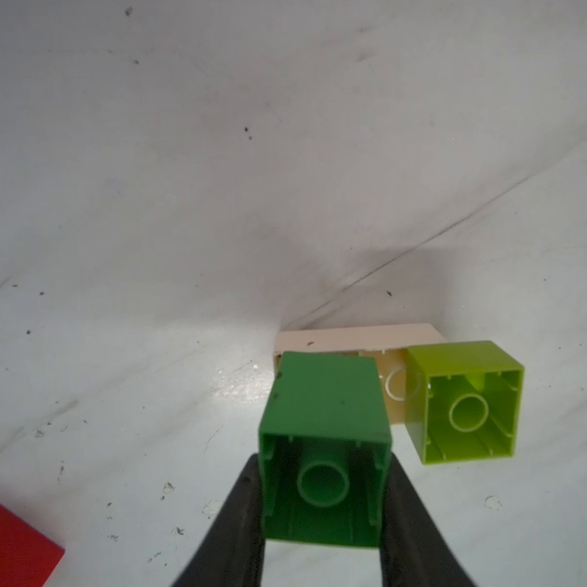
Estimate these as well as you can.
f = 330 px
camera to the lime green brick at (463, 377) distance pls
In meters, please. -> 0.107
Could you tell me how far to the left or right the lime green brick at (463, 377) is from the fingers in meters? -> 0.045 to the right
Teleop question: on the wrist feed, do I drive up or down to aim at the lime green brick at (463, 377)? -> up
